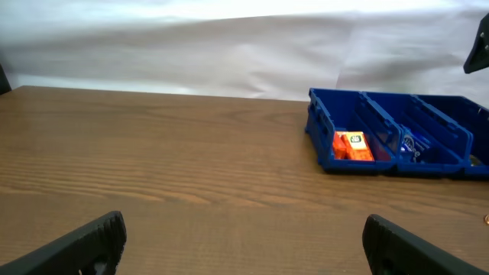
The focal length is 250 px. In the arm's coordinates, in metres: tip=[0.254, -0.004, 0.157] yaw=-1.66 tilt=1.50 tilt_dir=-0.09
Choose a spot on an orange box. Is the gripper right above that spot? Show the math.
Orange box: at (359, 153)
Spot straight below the gripper: below the image
Gap right in the image ≈ 0.179 m
Gap up in the image ≈ 0.266 m
Image right, in the arm's axes = (cos(yaw), sin(yaw)) = (cos(-1.66), sin(-1.66)) = (-0.089, -0.996)
Image up, in the arm's axes = (-sin(yaw), cos(yaw)) = (0.996, -0.089)
Move = gap right * image right + gap up * image up = 0.179 * (-0.089, -0.996) + 0.266 * (0.996, -0.089) = (0.249, -0.202) m
Goal = tip + move = (0.254, -0.004) + (0.249, -0.202) = (0.503, -0.206) m
Length of the move = sqrt(0.249^2 + (-0.202)^2) = 0.321 m
Lined up (within 0.02 m)? 0.321 >= 0.02, so no
